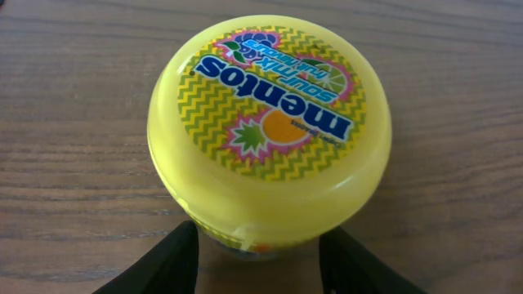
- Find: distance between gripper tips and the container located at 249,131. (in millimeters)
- 47 mm
